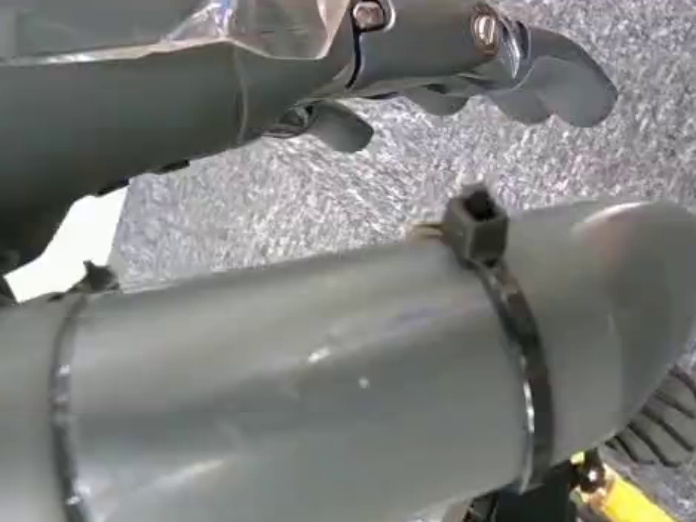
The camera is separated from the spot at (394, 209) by 81 centimeters.
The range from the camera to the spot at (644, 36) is 58 centimeters.
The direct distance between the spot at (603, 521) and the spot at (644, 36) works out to 49 centimeters.
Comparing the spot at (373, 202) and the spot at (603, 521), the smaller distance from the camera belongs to the spot at (603, 521).
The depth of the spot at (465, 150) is 73 centimeters.
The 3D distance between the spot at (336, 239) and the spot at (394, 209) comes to 11 centimeters.
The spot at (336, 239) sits 88 centimeters from the camera.
